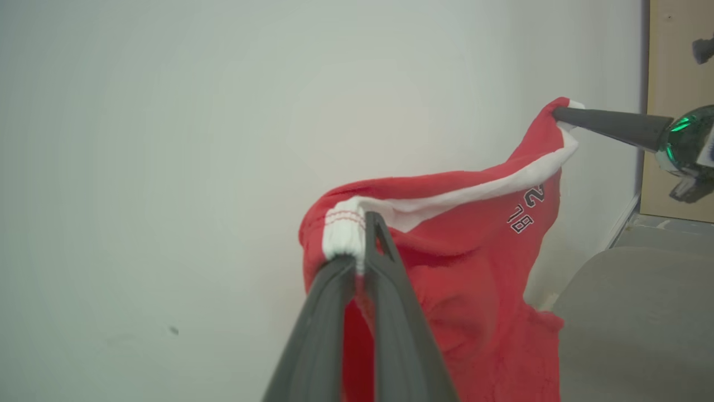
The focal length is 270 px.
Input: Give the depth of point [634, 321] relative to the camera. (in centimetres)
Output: About 38.9 centimetres from the camera.
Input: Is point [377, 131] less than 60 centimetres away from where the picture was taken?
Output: yes
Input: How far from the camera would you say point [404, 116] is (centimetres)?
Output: It's 35.1 centimetres away.
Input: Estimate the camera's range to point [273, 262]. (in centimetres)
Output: It's roughly 26.7 centimetres from the lens.
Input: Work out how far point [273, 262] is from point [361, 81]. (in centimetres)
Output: That's roughly 21.5 centimetres.
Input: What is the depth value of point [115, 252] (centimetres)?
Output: Its depth is about 19.8 centimetres.
